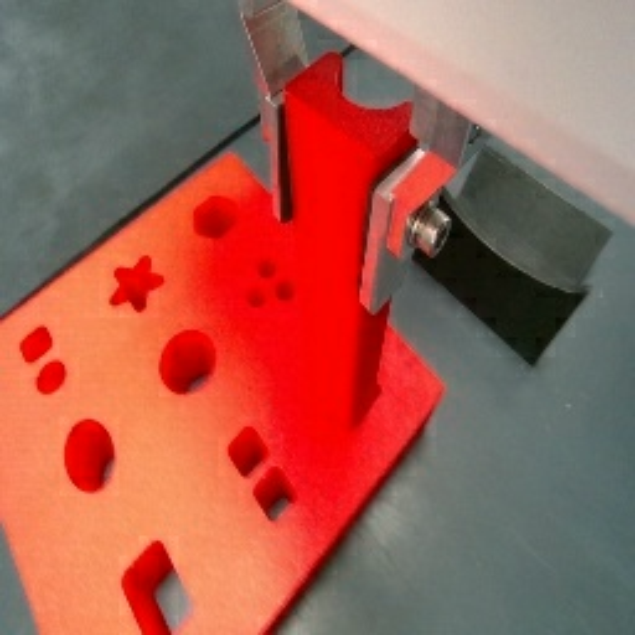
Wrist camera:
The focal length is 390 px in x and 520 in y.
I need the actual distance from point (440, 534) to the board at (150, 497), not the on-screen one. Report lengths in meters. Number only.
0.182
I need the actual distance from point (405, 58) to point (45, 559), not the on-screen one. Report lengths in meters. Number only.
0.244
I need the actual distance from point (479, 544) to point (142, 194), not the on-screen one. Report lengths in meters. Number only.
0.355
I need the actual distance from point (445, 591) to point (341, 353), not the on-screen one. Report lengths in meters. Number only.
0.144
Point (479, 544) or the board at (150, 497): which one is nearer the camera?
board at (150, 497)
